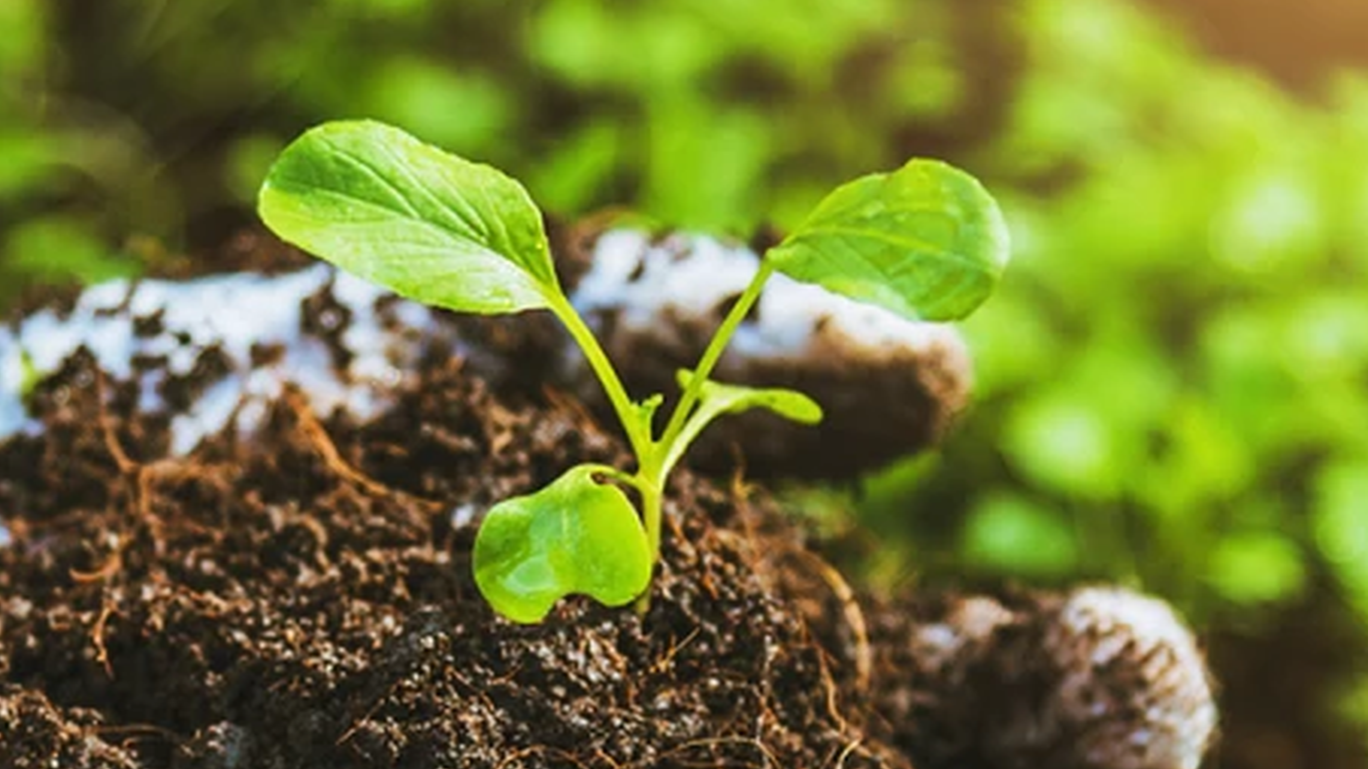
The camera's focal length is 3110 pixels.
Q1. Range to the green sprout in m?
A1. 0.358 m

Q2. Between the surface at (x=670, y=667) and the surface at (x=1327, y=746), which is nearer the lens?
A2. the surface at (x=670, y=667)

Q3. What is the depth value of the surface at (x=555, y=670) in m?
A3. 0.360 m

Q4. What's the z-distance of the surface at (x=882, y=376) from the camera in m?
A4. 0.406 m

Q5. Estimate the real-world distance between the surface at (x=555, y=670) and the green sprout at (x=509, y=273). Measure in m.
A5. 0.046 m

